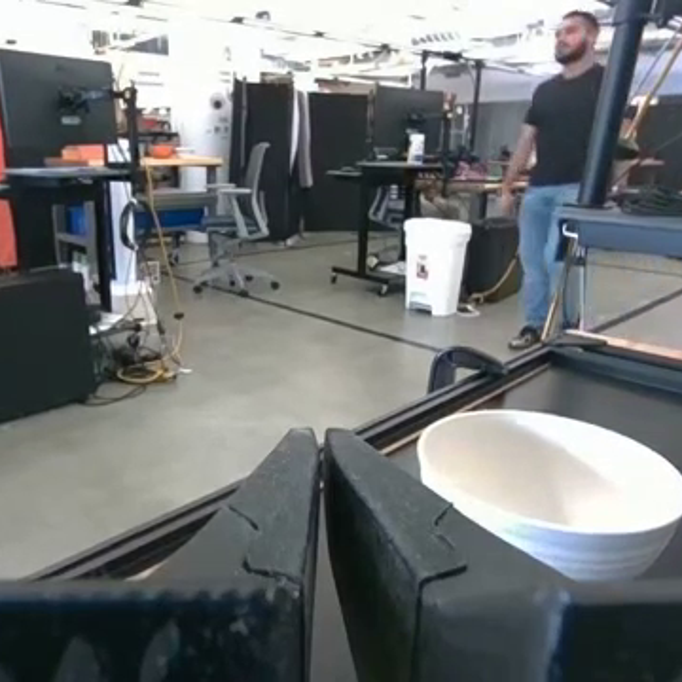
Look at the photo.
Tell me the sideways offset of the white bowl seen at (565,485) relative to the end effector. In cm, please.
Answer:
right 18.9
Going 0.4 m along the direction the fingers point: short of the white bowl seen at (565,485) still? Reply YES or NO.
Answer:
NO
